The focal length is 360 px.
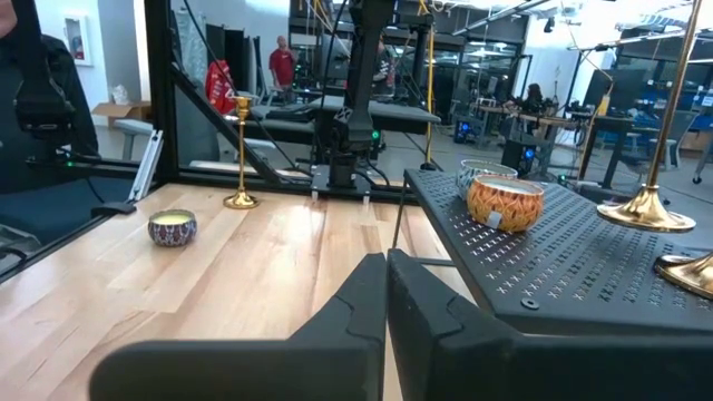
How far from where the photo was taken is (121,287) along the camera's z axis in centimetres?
39.9

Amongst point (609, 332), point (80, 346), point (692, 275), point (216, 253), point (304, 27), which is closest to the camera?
point (609, 332)

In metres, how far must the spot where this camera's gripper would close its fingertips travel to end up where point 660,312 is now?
0.198

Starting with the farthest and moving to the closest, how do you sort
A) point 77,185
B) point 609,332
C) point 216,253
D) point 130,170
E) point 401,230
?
point 77,185
point 130,170
point 401,230
point 216,253
point 609,332

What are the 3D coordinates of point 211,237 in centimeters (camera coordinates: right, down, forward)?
(-21.5, 5.3, 53.7)

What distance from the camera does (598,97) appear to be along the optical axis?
3.768m

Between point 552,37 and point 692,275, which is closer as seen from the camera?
point 692,275

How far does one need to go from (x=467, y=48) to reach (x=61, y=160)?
424.1 cm

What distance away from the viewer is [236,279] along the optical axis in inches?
17.34

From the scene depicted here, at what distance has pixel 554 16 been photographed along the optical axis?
3918 mm

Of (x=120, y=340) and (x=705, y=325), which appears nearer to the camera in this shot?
(x=705, y=325)

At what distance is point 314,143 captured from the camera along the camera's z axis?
109.8 centimetres

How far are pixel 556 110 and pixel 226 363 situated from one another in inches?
170.18

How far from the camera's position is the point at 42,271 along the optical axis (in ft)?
1.360

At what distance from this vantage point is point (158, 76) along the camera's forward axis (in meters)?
0.675

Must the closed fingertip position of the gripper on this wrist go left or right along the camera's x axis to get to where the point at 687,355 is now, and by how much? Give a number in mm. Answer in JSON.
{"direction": "right", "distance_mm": 22}

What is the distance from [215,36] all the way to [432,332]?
2568mm

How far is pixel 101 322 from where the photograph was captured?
1.131 feet

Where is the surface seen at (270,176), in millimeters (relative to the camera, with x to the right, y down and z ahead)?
(-181, -55, 770)

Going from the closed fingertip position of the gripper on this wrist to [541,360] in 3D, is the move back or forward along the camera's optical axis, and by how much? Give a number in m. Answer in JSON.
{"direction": "back", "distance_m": 0.071}

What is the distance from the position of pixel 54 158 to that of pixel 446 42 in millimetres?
4098

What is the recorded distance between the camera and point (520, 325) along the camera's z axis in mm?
191

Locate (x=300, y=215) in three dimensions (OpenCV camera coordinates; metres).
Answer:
(-0.099, 0.024, 0.653)

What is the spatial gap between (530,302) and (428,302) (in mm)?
157

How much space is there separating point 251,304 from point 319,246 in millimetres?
167

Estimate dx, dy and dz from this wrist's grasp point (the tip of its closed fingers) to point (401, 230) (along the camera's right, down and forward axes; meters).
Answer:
(0.071, 0.030, 0.531)

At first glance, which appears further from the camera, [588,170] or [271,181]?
[588,170]
